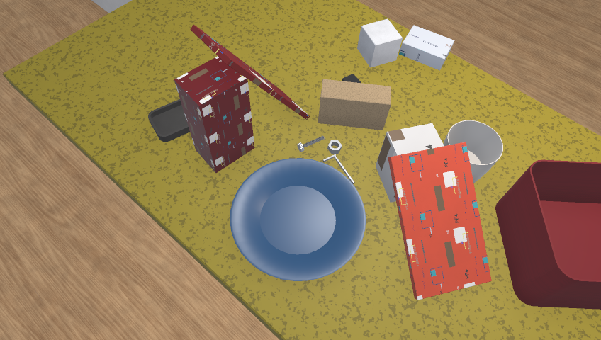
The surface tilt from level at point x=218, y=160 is 90 deg.
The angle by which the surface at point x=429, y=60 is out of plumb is 0 deg.
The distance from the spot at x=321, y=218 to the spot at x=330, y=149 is 120 millimeters.
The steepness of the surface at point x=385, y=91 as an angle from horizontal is 0 deg.
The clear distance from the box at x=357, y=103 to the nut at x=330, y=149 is 37 millimeters.
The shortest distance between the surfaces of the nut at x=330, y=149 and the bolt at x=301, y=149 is 12 millimeters.
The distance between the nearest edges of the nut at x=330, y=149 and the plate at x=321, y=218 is 32 millimeters.
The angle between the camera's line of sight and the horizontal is 58 deg.
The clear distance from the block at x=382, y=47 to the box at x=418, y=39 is 13 millimeters.
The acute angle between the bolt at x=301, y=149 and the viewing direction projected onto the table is 58 deg.
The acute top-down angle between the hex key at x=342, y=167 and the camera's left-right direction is 61 deg.
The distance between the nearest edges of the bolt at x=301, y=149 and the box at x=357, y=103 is 30 millimeters.
